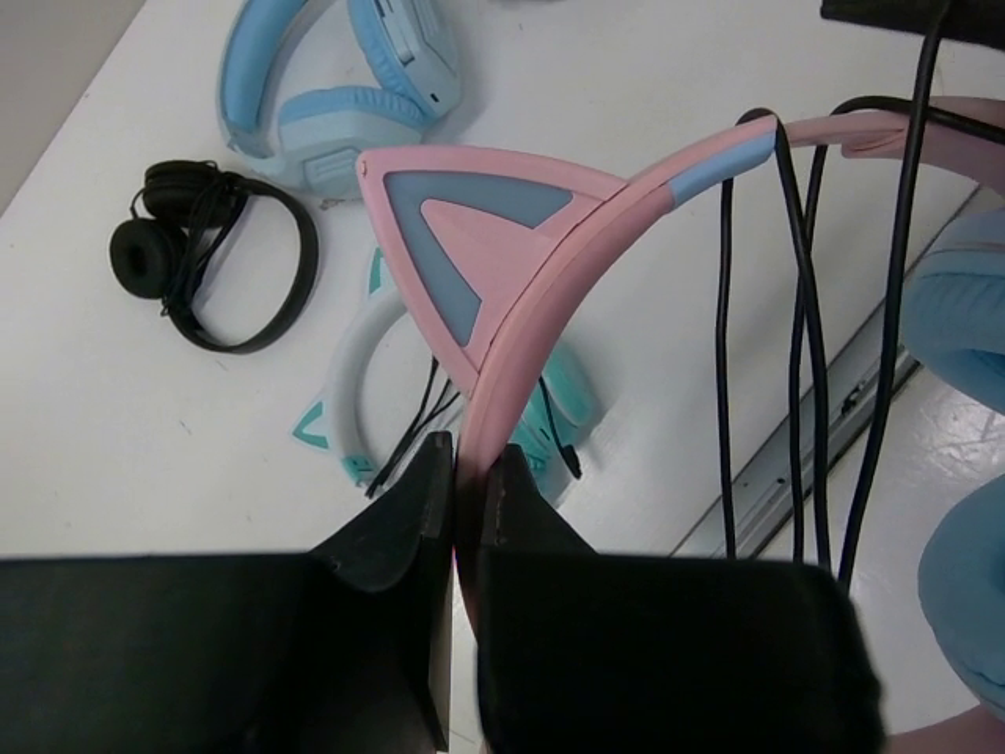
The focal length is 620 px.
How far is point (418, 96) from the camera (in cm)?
43.8
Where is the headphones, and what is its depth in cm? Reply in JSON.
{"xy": [402, 35], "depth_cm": 41.7}
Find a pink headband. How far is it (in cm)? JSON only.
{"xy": [528, 270], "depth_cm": 12.3}
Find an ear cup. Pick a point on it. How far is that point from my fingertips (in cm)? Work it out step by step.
Where the fingertips would meet: pixel (477, 451), depth ≈ 14.9 cm
Ear cup: pixel (145, 247), depth ≈ 50.4 cm
Forward = object depth − fingertip depth = 50.4 − 14.9 = 35.5 cm
Right of the fingertips ≈ -28.8 cm
Down from the fingertips ≈ -12.8 cm
Total distance = √(forward² + right² + down²) = √(35.5² + (-28.8)² + (-12.8)²) = 47.5 cm
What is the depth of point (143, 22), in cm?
59.4
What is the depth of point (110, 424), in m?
0.558
